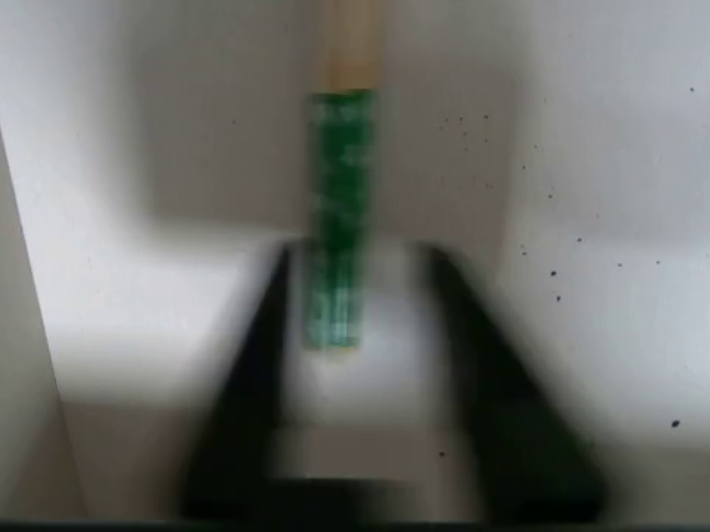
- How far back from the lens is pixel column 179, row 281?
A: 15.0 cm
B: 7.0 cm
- A
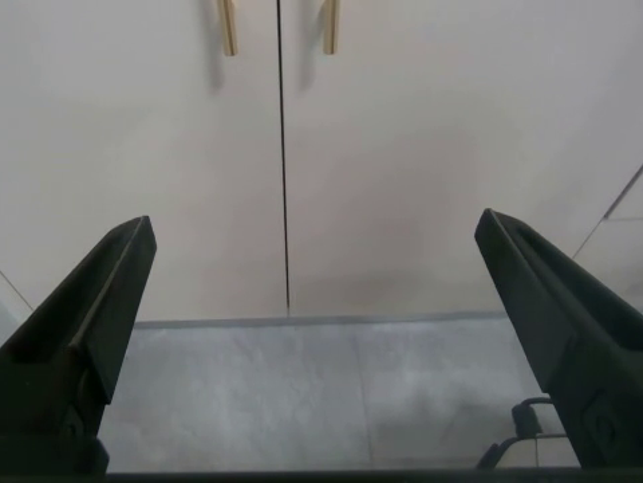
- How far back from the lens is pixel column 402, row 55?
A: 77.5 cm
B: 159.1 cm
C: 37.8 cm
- C
